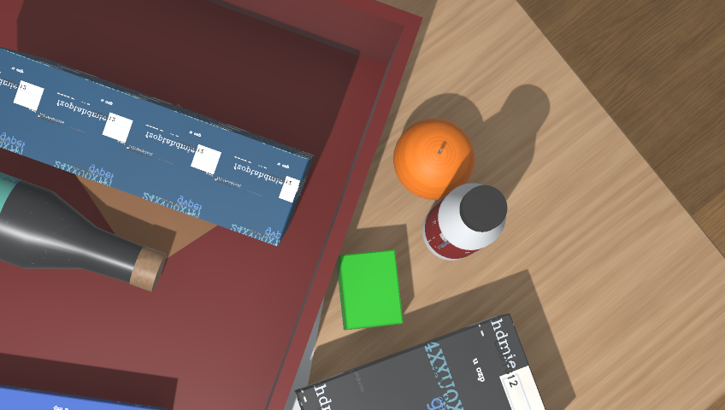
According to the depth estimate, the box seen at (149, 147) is 789 millimeters from the camera.
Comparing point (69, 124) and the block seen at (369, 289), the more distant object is the block seen at (369, 289).
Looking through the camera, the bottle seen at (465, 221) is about 824 millimeters away.
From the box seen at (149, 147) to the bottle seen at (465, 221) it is 212 millimeters.
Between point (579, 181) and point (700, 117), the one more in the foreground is point (579, 181).
